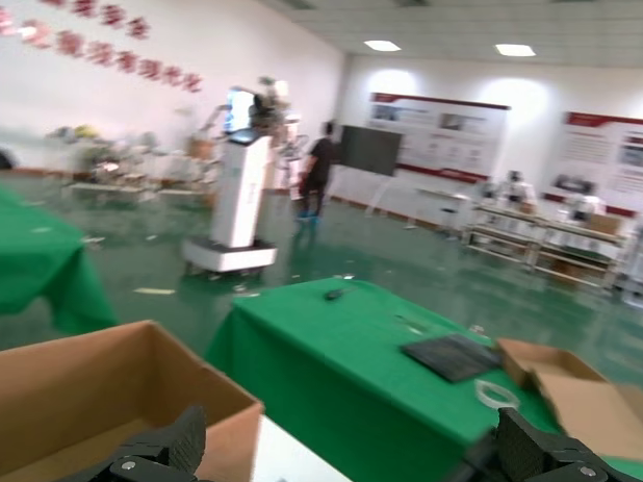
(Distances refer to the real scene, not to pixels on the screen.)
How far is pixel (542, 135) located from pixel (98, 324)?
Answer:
749.2 centimeters
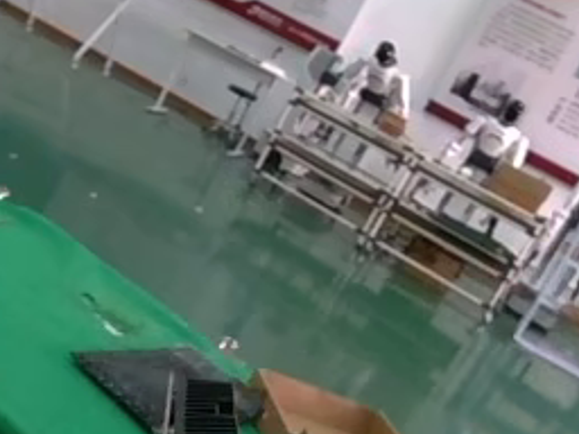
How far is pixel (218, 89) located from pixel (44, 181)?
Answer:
370.8 centimeters
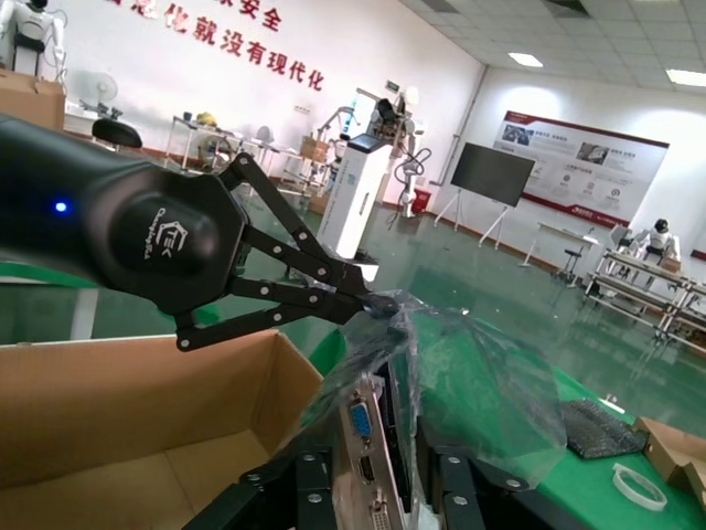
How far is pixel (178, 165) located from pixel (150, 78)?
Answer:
110.3 centimeters
